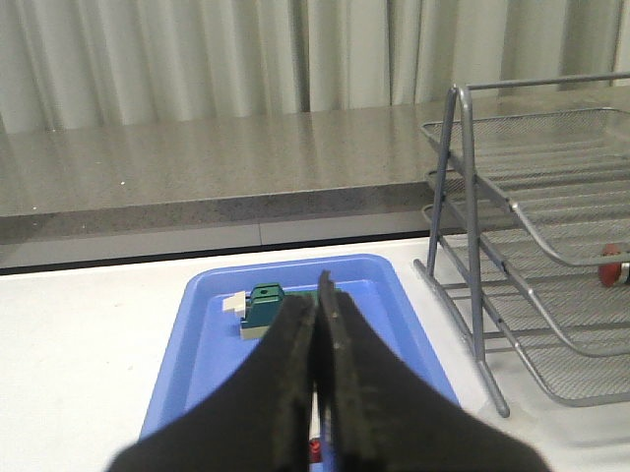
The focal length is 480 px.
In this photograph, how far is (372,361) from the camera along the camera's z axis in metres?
0.082

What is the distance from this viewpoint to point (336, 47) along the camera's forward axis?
50.62 inches

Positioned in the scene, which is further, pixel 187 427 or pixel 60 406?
pixel 60 406

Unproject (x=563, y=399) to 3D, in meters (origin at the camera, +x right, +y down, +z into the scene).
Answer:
(0.195, 0.146, 0.384)

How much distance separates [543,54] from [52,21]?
1.261m

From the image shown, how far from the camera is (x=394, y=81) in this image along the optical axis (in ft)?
4.322

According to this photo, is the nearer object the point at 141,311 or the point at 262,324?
the point at 262,324

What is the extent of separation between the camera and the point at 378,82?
1302mm

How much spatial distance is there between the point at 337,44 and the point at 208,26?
33.6 cm

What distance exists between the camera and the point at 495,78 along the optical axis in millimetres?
1306

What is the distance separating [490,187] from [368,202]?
0.335 meters

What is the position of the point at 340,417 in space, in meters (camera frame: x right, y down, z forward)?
(0.003, 0.029, 0.070)

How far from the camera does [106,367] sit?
53.2cm

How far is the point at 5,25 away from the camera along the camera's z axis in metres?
1.180

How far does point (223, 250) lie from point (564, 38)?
1080 mm

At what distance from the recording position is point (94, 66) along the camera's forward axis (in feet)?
4.157

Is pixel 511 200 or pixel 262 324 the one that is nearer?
pixel 511 200

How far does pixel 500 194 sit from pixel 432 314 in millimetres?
227

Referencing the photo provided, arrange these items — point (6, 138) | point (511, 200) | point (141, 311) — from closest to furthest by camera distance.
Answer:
point (511, 200) < point (141, 311) < point (6, 138)

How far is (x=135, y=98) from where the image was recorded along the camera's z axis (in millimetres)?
1301

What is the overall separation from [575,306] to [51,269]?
73.2 centimetres

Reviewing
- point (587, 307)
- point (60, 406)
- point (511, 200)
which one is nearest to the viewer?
point (511, 200)

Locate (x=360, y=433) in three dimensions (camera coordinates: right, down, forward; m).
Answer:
(0.006, 0.029, 0.063)
